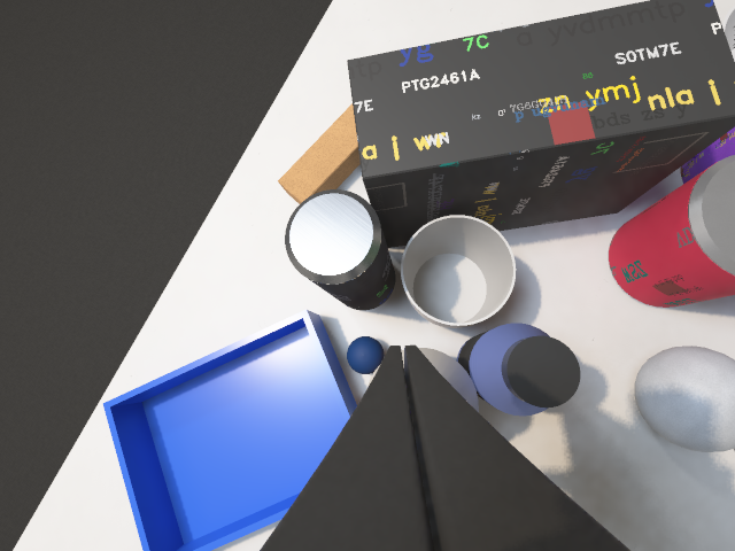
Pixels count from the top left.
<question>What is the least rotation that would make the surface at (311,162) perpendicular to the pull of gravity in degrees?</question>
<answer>roughly 0 deg</answer>
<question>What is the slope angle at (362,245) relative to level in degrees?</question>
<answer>roughly 0 deg</answer>
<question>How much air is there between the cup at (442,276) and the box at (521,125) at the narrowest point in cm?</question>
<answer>roughly 0.6 cm</answer>
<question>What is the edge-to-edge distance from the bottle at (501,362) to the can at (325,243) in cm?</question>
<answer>roughly 6.9 cm</answer>
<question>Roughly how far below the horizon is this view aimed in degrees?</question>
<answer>roughly 77 deg</answer>
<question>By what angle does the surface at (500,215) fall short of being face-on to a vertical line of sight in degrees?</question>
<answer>roughly 90 deg</answer>
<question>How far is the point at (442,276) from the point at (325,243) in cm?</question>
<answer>roughly 14.6 cm</answer>
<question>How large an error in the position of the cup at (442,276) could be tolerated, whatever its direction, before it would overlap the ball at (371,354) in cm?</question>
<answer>roughly 3.8 cm</answer>
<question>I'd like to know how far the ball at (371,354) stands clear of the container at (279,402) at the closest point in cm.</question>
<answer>roughly 0.9 cm</answer>
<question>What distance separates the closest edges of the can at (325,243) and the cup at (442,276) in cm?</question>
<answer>roughly 0.8 cm</answer>
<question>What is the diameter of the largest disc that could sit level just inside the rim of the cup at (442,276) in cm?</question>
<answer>roughly 6.8 cm</answer>
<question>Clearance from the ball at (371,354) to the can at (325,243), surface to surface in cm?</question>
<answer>roughly 2.1 cm</answer>
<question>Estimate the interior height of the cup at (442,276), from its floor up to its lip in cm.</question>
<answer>roughly 7.6 cm</answer>
